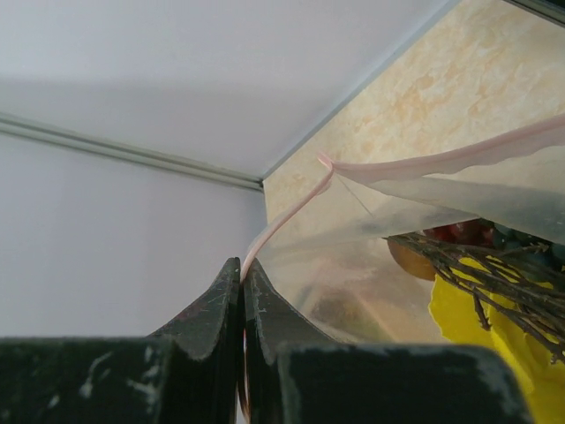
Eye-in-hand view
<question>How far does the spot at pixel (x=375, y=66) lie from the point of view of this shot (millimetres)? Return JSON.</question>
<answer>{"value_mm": 706}</answer>
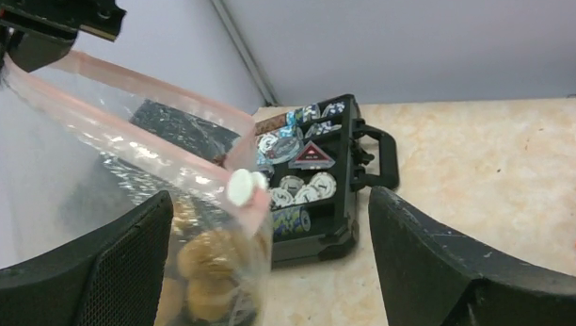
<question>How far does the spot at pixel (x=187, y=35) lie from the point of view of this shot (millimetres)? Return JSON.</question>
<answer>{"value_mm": 864}</answer>
